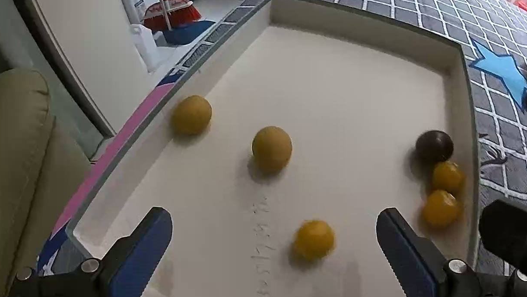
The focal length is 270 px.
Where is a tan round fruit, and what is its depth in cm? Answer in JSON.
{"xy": [190, 117], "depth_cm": 17.8}
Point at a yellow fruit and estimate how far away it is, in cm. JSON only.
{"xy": [315, 238], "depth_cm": 12.6}
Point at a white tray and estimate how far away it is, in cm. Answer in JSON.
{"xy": [353, 84], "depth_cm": 21.9}
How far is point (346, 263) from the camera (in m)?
0.134
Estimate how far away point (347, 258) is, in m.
0.135
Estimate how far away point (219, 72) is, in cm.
22.1
